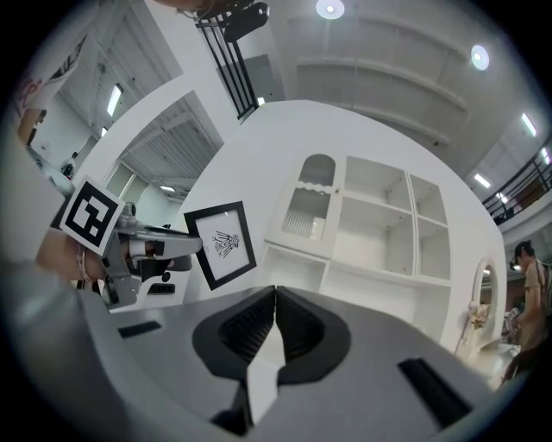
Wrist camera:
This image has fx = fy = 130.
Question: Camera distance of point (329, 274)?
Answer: 0.675 m

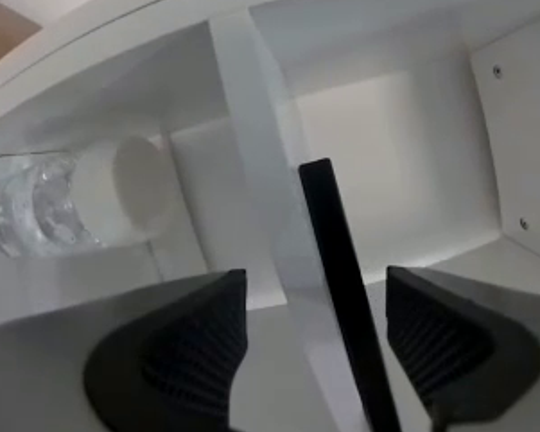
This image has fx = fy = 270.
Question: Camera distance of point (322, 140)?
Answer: 0.317 m

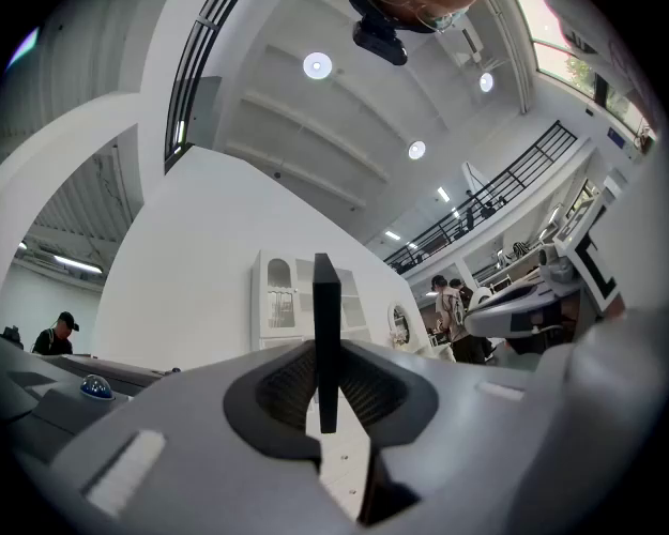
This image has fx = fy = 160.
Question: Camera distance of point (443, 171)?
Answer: 3.946 m

